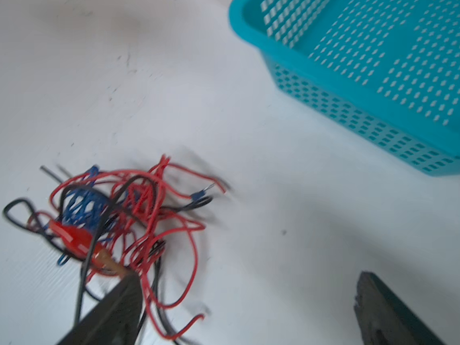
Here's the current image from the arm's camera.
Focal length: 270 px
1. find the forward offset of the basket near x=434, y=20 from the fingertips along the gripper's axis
0.311 meters
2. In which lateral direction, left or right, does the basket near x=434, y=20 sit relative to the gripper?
right
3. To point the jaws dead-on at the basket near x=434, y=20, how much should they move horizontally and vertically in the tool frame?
right 0.237 meters, then up 0.058 meters
